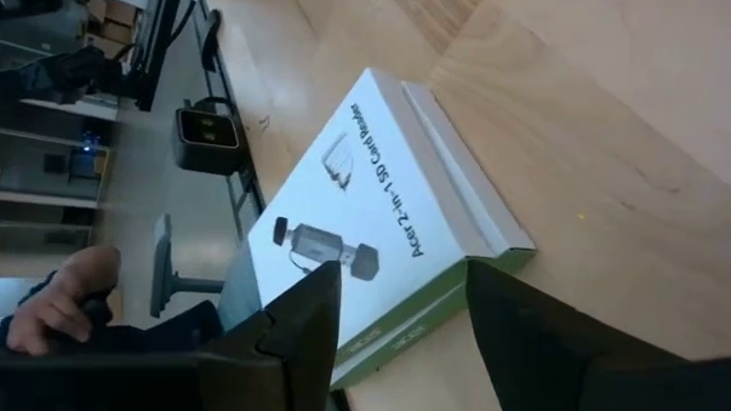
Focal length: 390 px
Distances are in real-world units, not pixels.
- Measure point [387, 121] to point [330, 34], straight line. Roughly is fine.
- 0.13 metres.
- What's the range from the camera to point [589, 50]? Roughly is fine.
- 0.11 metres.
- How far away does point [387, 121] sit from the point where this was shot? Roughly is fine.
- 0.13 metres.
